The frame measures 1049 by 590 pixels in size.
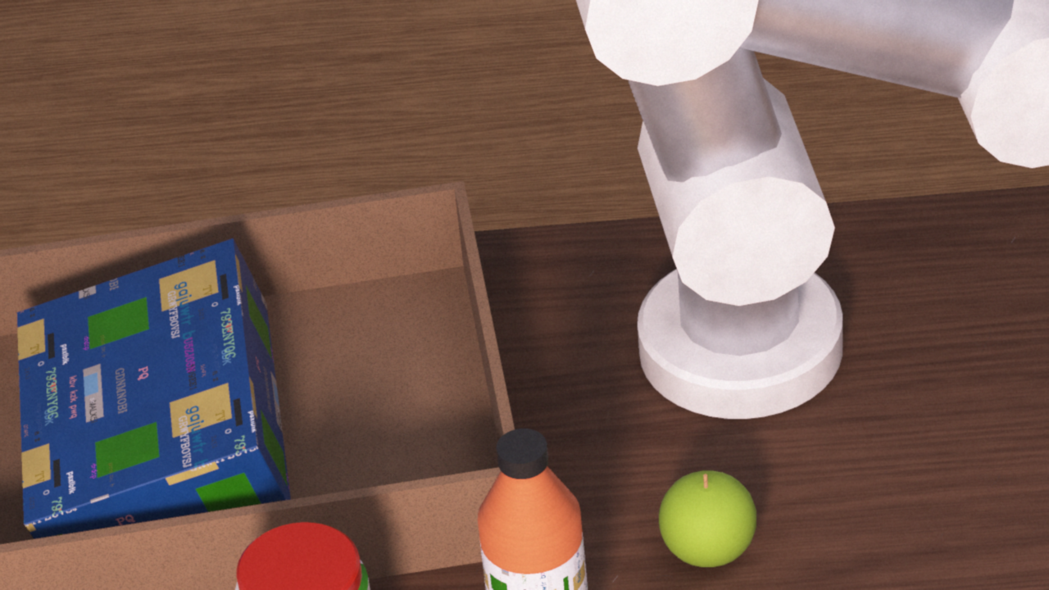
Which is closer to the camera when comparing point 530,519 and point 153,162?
point 530,519

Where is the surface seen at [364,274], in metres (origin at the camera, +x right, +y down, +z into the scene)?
(-0.115, -0.014, 2.288)

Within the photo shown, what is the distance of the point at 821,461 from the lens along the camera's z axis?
6.965ft

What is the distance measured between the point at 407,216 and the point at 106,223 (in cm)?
148.0

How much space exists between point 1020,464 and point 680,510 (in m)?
0.24

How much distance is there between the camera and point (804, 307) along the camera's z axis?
2.19m

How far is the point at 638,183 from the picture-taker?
366.4cm

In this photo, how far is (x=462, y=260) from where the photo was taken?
7.521 ft

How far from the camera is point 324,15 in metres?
3.96

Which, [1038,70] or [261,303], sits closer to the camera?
[1038,70]

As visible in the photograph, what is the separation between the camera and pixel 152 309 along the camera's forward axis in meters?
2.16

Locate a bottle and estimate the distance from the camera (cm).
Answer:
[530, 522], 189.1 cm

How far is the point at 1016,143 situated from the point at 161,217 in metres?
1.77

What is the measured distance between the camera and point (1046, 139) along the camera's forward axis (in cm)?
208.1

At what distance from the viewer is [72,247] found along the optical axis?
223.4 centimetres

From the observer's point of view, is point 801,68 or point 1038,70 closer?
point 1038,70

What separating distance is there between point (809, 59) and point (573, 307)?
31.9 centimetres

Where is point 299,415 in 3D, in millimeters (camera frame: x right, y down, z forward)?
(-155, 83, 2191)
